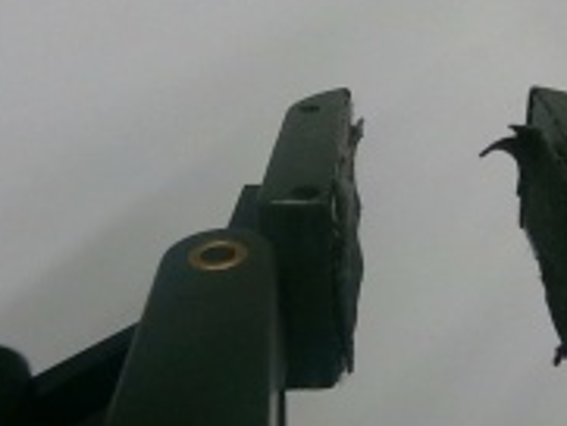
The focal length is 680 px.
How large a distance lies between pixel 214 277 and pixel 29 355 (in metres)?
0.111

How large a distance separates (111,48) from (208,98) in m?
0.031

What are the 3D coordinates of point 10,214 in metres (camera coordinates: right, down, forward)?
(-0.066, 0.000, 0.181)

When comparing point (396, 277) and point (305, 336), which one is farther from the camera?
point (396, 277)

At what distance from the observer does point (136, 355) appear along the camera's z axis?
2.56 inches

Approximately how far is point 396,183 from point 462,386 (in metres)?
0.058

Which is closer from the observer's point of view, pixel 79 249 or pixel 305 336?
pixel 305 336

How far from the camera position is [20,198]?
0.599 feet

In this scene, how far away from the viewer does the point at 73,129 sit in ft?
0.624

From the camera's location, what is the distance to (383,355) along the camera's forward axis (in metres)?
0.176

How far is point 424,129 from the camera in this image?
0.200 m

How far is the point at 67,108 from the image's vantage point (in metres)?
0.192

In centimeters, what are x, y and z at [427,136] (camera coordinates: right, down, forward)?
(4.3, -2.3, 19.9)

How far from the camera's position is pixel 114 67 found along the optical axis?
0.198 meters

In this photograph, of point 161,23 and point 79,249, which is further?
point 161,23

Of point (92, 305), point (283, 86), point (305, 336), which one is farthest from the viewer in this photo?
point (283, 86)

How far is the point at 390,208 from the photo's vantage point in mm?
190

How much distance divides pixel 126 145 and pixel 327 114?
0.101m

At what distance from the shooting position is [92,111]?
19.3cm

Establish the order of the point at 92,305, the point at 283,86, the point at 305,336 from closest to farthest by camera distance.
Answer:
the point at 305,336 → the point at 92,305 → the point at 283,86

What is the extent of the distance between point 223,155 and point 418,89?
63mm

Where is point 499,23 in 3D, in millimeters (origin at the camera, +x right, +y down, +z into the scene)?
(73, -64, 217)
